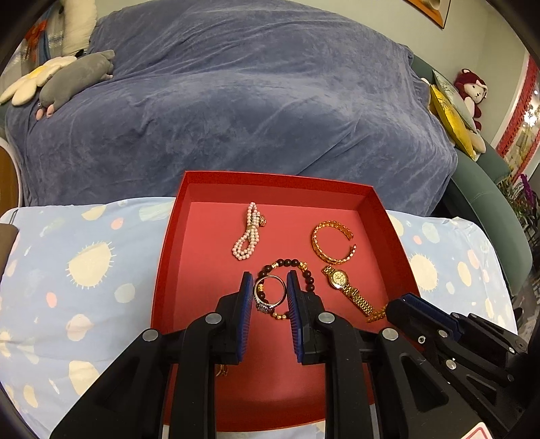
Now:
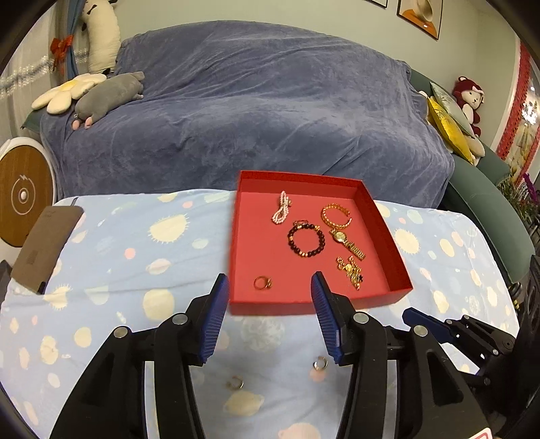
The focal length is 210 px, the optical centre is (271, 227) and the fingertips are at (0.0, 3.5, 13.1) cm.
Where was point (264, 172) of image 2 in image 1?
[222, 173]
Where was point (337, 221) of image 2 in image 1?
[334, 253]
